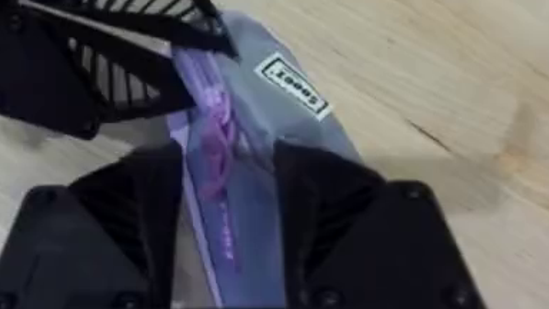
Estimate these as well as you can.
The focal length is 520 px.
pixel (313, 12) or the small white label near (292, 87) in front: the small white label near (292, 87)
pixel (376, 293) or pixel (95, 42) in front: pixel (376, 293)
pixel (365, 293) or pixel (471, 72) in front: pixel (365, 293)
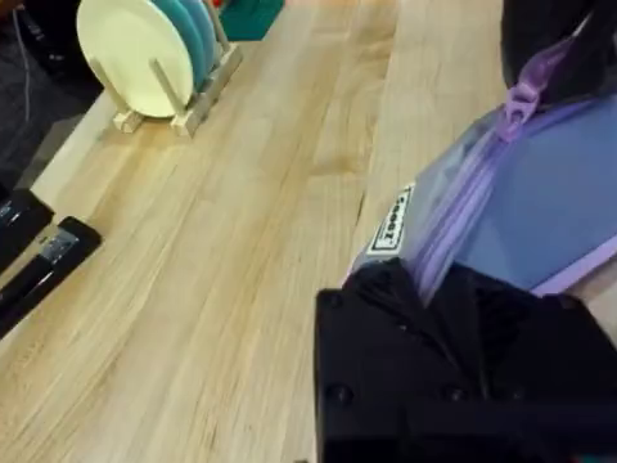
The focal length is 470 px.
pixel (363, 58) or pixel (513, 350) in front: pixel (513, 350)
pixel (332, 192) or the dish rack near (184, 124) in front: pixel (332, 192)
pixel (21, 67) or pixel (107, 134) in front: pixel (107, 134)
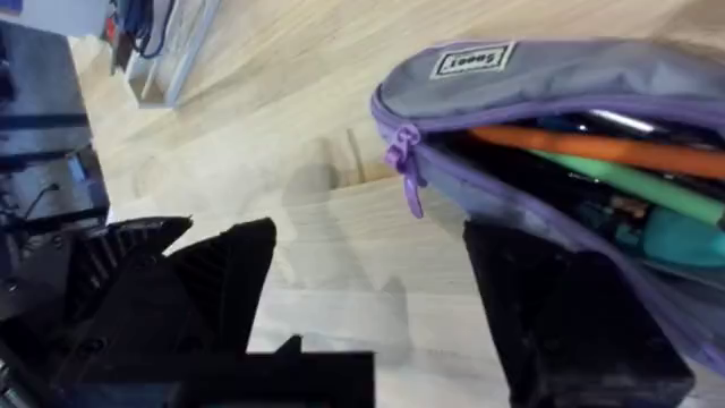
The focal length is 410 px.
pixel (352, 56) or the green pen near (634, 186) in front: the green pen near (634, 186)
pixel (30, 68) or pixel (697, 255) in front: pixel (697, 255)
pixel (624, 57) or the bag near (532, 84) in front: pixel (624, 57)
